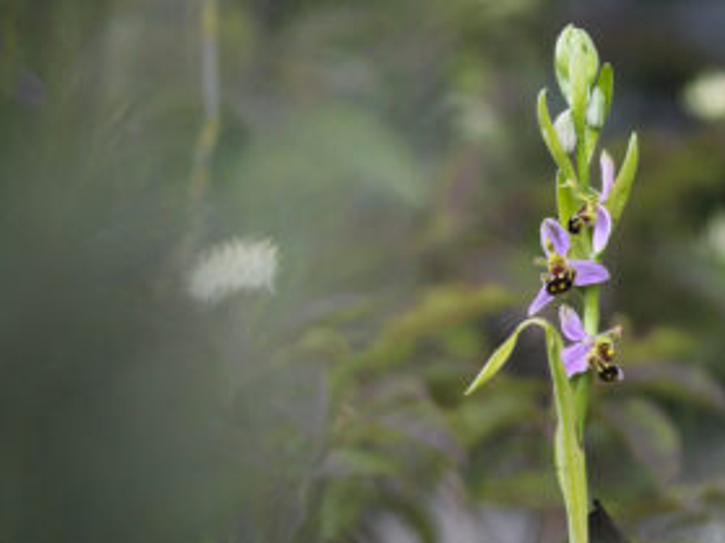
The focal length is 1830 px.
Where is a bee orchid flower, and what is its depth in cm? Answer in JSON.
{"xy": [562, 266], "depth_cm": 54.8}
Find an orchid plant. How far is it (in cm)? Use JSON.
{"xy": [567, 281], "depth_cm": 54.8}
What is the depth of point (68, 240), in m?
0.506
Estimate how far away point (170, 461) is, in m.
0.494
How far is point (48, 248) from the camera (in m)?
0.499
